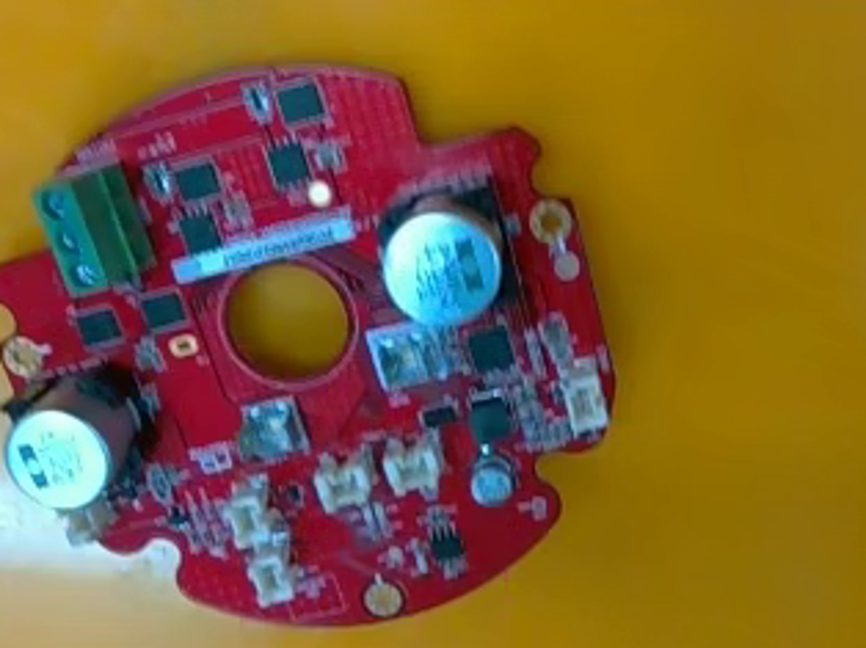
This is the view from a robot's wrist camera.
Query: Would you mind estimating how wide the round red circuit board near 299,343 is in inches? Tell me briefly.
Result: About 3.6 inches, judging by the image.
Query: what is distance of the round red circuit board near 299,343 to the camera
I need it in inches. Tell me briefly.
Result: Estimated at 6.6 inches.
